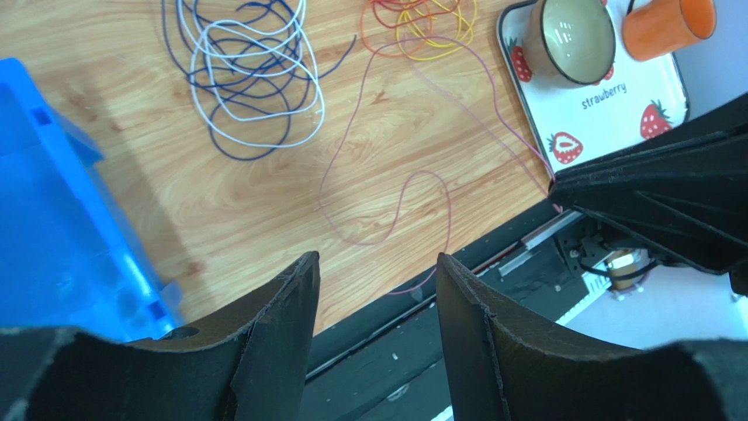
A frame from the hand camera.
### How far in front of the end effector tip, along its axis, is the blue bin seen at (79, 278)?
7.7 centimetres.

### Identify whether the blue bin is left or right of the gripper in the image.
Left.

